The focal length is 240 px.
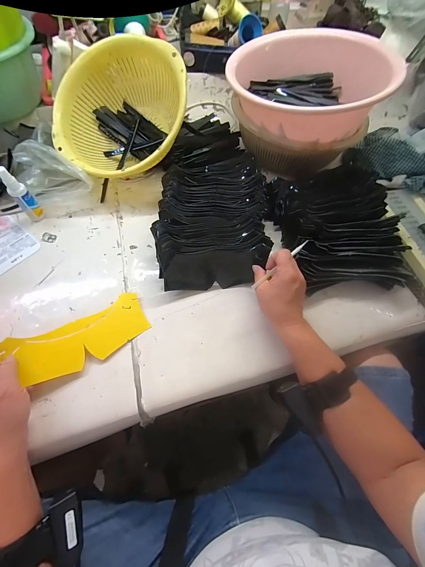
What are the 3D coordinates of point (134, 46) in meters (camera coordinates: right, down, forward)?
(-0.163, -0.494, 0.504)

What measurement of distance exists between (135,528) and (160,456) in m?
0.602

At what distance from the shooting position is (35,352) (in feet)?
1.203

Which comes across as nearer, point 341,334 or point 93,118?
point 341,334

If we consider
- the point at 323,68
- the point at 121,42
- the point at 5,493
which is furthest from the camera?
the point at 323,68

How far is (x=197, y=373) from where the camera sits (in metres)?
0.392

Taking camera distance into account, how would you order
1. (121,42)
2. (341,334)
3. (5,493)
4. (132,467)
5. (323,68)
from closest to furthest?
1. (5,493)
2. (341,334)
3. (121,42)
4. (323,68)
5. (132,467)

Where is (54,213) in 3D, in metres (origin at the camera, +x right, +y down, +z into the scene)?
(-0.355, -0.157, 0.541)

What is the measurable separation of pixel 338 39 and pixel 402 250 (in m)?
0.464

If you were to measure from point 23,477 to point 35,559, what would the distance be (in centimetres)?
8.3

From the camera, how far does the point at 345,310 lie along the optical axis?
17.94 inches

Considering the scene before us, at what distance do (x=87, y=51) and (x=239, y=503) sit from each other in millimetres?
919

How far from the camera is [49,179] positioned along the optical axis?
51.9 centimetres

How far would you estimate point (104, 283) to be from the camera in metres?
0.461

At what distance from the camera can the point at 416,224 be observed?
49.9 centimetres

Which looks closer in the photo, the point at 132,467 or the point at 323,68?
the point at 323,68

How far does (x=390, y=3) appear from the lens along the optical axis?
0.760 m

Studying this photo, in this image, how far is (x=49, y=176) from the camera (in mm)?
532

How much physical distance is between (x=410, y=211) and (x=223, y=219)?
407 mm

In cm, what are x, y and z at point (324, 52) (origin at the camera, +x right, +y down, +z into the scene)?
(25.3, -52.2, 54.6)

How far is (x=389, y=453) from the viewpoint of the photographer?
0.293 metres

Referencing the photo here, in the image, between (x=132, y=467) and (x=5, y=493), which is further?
(x=132, y=467)

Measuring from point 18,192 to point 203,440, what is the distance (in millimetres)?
948
